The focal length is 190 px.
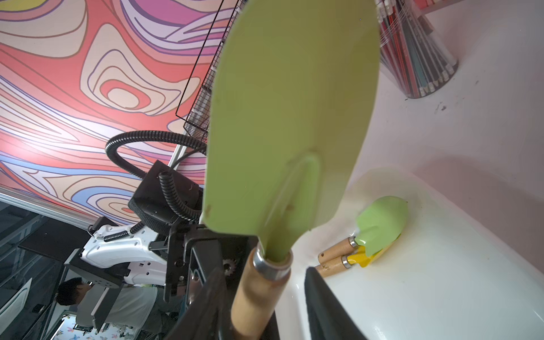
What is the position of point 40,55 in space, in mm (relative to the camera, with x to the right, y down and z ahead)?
(-586, -282, 499)

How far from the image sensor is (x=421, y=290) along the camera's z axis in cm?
24.2

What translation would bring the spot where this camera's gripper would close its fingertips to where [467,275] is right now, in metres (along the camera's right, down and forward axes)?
(0.230, 0.060, 0.118)

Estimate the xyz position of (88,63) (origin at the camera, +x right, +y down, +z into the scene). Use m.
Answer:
(-0.479, -0.272, 0.521)

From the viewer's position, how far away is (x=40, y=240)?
24.46 inches

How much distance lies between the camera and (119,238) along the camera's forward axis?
0.328 m

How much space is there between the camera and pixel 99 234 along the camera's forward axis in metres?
0.346

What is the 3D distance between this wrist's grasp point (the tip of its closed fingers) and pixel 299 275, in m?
0.391

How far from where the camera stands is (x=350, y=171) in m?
0.073

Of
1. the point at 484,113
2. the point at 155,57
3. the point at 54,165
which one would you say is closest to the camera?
the point at 484,113

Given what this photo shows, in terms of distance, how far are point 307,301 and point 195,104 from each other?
59.0cm

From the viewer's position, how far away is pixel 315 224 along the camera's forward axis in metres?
0.077

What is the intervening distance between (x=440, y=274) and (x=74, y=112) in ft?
2.884

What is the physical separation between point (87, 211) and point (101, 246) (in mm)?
476

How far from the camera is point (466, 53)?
1.062 feet

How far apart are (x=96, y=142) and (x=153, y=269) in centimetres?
44.5

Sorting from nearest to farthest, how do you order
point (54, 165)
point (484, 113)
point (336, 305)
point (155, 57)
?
1. point (336, 305)
2. point (484, 113)
3. point (155, 57)
4. point (54, 165)

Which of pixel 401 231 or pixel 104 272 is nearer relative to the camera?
pixel 401 231

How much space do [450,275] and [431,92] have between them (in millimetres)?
290

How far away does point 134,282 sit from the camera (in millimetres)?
397

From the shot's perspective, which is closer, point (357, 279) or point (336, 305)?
point (336, 305)

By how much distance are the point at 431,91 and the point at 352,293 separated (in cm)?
36.1

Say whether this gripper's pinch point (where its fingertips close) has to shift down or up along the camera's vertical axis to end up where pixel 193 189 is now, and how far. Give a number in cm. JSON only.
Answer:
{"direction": "up", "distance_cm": 2.8}

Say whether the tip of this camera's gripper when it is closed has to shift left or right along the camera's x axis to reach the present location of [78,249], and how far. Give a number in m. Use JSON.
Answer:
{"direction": "left", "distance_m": 0.335}

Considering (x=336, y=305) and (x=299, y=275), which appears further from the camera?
(x=299, y=275)

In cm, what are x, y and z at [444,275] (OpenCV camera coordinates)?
(22.0, 11.9, 23.0)

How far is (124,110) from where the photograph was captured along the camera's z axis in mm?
574
